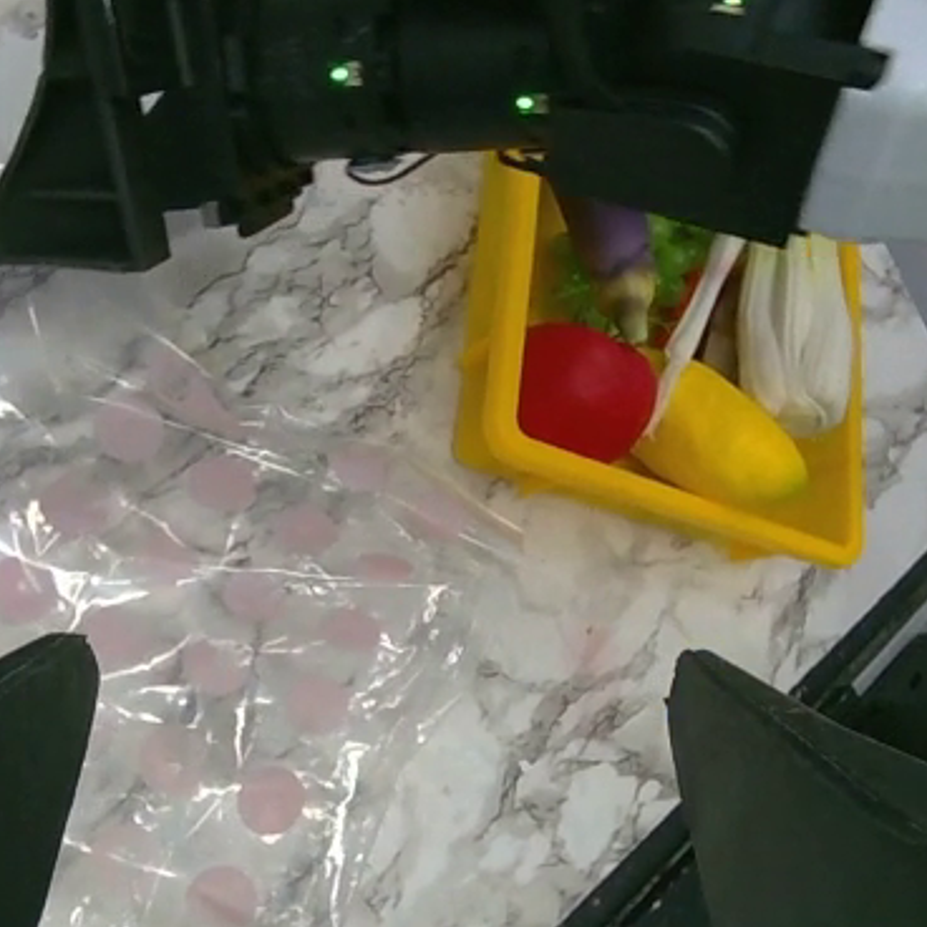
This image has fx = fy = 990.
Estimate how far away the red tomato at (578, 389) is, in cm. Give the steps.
Physical span ~ 6.4 cm
Endpoints: (523, 372), (651, 411)
Span in pixels = sqrt((651 - 523)**2 + (411 - 372)**2) = 134 px
Distance from the camera = focal length * physical span / span in pixels = 990 * 6.4 / 134 = 47.3 cm
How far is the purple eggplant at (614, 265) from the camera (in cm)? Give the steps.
Physical span ~ 3.3 cm
Endpoints: (589, 274), (654, 253)
Span in pixels = sqrt((654 - 589)**2 + (274 - 253)**2) = 68 px
Distance from the camera = focal length * physical span / span in pixels = 990 * 3.3 / 68 = 48.0 cm
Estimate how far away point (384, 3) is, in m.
0.292
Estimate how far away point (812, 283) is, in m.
0.536
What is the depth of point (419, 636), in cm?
46.8
